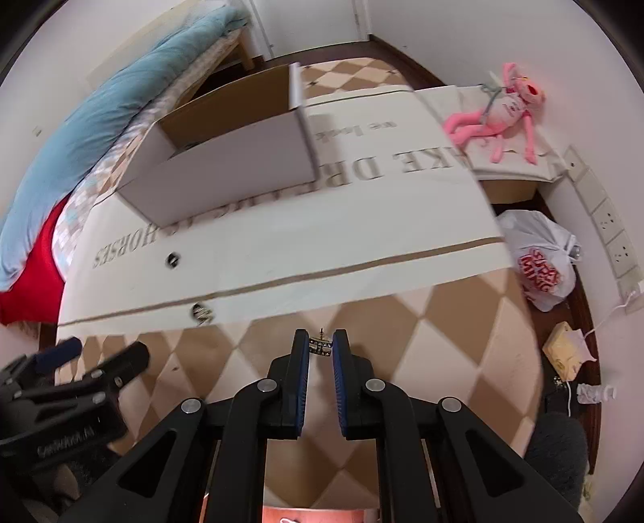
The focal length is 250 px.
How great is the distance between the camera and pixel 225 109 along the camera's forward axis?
0.715 feet

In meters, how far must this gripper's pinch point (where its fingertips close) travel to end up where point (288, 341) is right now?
0.030

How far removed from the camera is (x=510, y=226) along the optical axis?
48.7cm

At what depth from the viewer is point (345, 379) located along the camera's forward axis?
0.258ft

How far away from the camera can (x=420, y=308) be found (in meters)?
0.141

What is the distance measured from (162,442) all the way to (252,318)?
11.6 cm

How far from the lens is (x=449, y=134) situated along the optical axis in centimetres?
49.9

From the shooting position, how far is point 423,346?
0.132m

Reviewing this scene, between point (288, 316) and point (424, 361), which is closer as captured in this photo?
point (424, 361)

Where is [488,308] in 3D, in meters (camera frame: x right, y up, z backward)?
(0.107, -0.022, -0.131)

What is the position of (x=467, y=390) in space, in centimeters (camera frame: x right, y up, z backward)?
(8.7, -6.9, -11.5)

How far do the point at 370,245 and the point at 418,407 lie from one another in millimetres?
116

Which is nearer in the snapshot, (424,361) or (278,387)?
(278,387)

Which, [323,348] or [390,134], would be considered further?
[390,134]

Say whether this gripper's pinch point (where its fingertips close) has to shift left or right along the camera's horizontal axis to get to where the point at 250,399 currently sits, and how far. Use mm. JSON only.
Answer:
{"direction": "left", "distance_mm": 22}

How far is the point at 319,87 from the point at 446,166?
219mm

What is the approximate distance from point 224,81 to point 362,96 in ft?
6.824

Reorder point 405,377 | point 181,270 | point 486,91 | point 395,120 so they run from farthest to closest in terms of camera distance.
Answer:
point 486,91
point 395,120
point 181,270
point 405,377

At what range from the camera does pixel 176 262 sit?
0.195 m

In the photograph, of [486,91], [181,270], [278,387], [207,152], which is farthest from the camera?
[486,91]

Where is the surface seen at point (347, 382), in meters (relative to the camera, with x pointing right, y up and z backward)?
(0.009, -0.037, -0.078)

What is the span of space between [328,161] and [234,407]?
20.1 centimetres

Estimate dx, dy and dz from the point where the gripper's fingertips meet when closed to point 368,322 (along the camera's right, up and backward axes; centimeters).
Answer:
(2.8, 0.7, -1.5)

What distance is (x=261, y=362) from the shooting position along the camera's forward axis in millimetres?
147

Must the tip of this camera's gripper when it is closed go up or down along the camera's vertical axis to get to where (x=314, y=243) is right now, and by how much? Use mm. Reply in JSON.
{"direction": "up", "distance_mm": 57}

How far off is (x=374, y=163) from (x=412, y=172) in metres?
0.033

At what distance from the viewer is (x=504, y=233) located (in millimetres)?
491
